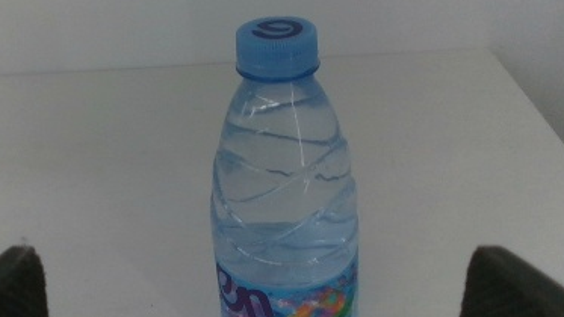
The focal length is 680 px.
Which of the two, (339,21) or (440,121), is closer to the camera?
(440,121)

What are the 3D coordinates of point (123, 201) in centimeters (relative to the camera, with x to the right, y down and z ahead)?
(-10.5, 2.9, 44.9)

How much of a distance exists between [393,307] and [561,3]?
0.388 meters

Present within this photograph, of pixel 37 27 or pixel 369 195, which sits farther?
pixel 37 27

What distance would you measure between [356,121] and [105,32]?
25.4 centimetres

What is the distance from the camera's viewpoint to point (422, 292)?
1.248 ft

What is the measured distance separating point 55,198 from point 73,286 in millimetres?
92

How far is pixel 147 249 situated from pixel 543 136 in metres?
0.302

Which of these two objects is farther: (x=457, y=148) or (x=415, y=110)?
(x=415, y=110)

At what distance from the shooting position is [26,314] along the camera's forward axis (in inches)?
4.15

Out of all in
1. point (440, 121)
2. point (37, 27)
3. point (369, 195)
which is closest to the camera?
point (369, 195)

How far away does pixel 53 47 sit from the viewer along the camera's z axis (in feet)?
2.066

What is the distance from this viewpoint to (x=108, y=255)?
402 mm

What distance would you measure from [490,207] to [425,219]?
0.144ft

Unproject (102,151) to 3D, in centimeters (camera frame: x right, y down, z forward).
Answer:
(-13.5, -0.5, 50.4)

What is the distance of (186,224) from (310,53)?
0.207 meters

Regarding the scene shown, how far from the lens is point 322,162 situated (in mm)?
270

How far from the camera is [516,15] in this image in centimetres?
63.6

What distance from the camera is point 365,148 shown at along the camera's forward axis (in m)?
0.506

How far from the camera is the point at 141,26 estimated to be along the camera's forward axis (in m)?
0.624

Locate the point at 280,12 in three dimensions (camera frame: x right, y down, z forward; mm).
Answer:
(-1, -134, 624)

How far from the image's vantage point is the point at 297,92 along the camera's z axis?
25.6cm

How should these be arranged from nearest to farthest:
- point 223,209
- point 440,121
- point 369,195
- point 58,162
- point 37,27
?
1. point 223,209
2. point 369,195
3. point 58,162
4. point 440,121
5. point 37,27
